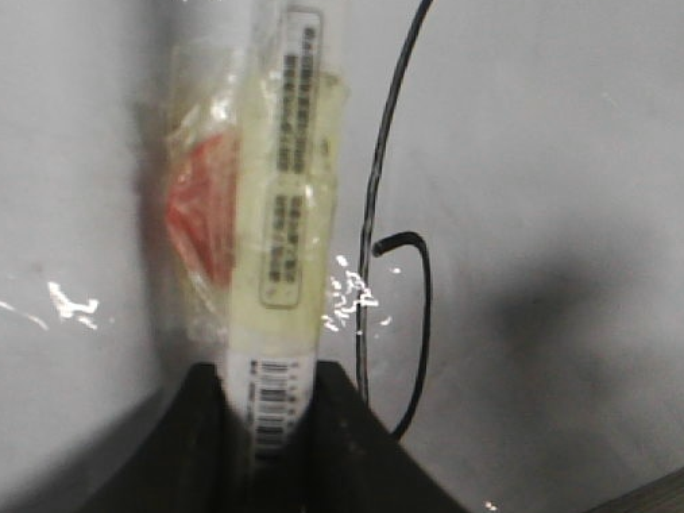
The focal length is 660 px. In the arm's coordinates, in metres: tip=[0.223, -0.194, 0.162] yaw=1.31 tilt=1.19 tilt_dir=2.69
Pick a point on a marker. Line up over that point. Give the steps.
Marker: pixel (286, 236)
Where the gripper would land: (264, 412)
Error right in the picture: about -0.012 m (as if seen from straight overhead; perspective puts the point's pixel right of the landing spot)
Error up in the picture: about 0.011 m
Picture right, in the arm's axes = (cos(yaw), sin(yaw)) = (cos(1.31), sin(1.31)) = (0.258, 0.966)
Picture up, in the arm's axes = (-sin(yaw), cos(yaw)) = (-0.966, 0.258)
Move = error right * picture right + error up * picture up = -0.012 * (0.258, 0.966) + 0.011 * (-0.966, 0.258) = (-0.014, -0.009) m
Target = tip + move = (0.223, -0.194) + (-0.014, -0.009) = (0.209, -0.203) m
Length of the move = sqrt((-0.014)^2 + (-0.009)^2) = 0.017 m
Already lined up (within 0.02 m)? 0.017 < 0.02, so yes
